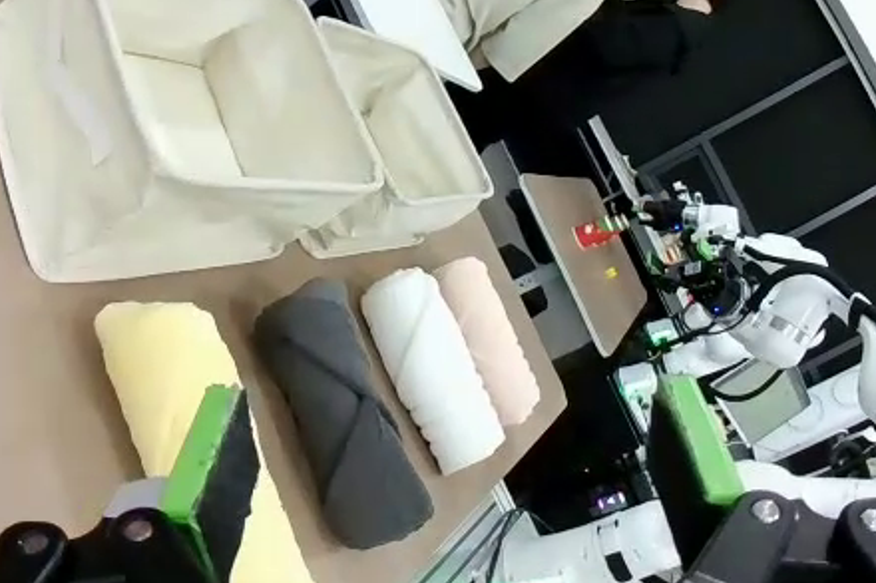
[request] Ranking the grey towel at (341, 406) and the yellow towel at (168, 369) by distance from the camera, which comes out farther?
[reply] The more distant is the grey towel.
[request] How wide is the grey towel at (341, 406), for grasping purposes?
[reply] Maybe 2.7 inches.
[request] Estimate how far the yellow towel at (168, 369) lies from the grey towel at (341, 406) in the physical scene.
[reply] The distance is about 6.4 inches.
